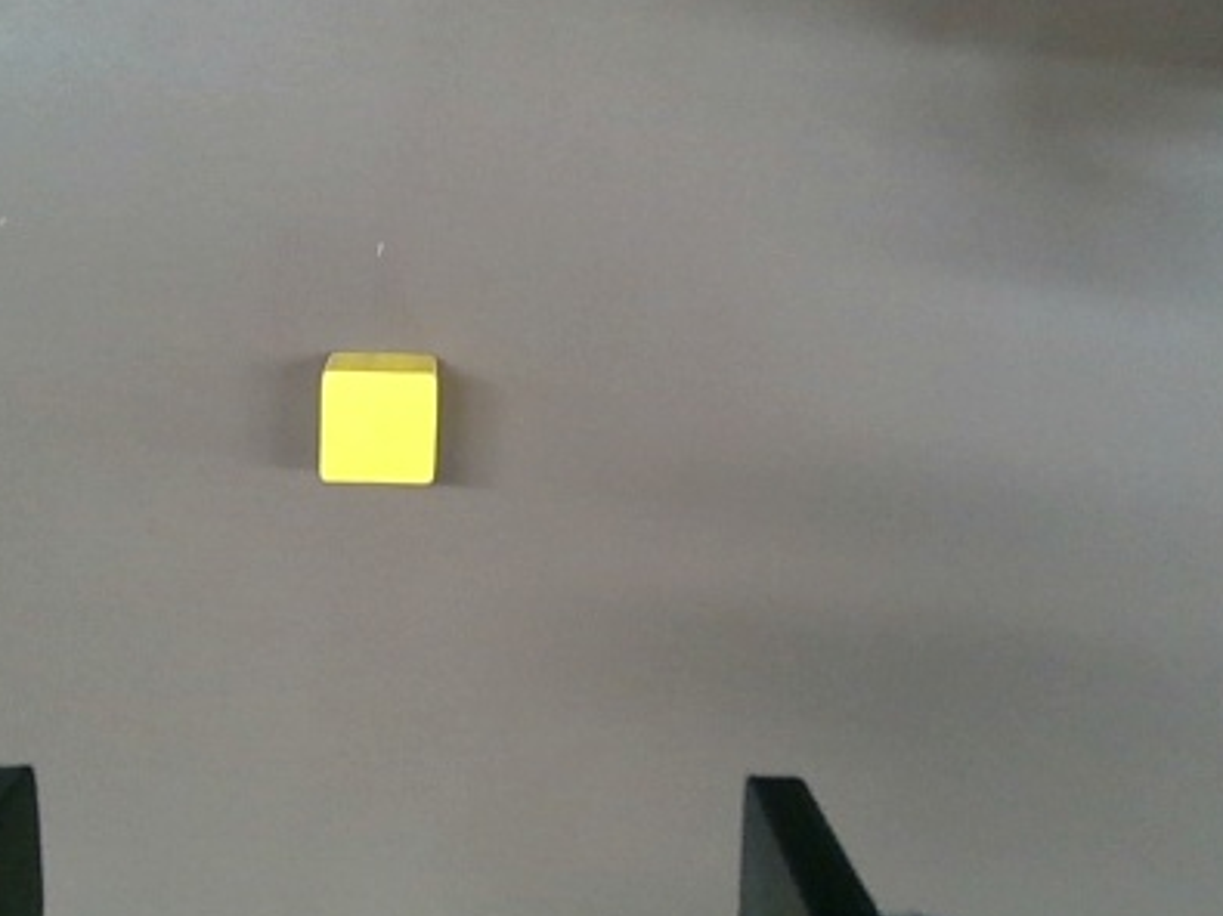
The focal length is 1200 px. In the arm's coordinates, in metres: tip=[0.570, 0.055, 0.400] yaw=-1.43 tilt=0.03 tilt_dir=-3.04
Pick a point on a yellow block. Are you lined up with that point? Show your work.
Yellow block: at (382, 397)
Spot straight below the gripper: (451, 371)
Error right in the image ≈ -0.029 m
Error up in the image ≈ -0.004 m
Image right, in the arm's axes = (cos(yaw), sin(yaw)) = (cos(-1.43), sin(-1.43)) = (0.140, -0.990)
Image up, in the arm's axes = (-sin(yaw), cos(yaw)) = (0.990, 0.140)
Move = error right × image right + error up × image up = -0.029 × (0.140, -0.990) + (-0.004) × (0.990, 0.140) = (-0.008, 0.028) m
Target = tip + move = (0.570, 0.055) + (-0.008, 0.028) = (0.562, 0.083) m
Distance to move = √((-0.008)² + 0.028²) = 0.029 m
Lined up (within 0.02 m)? 0.029 ≥ 0.02, so no
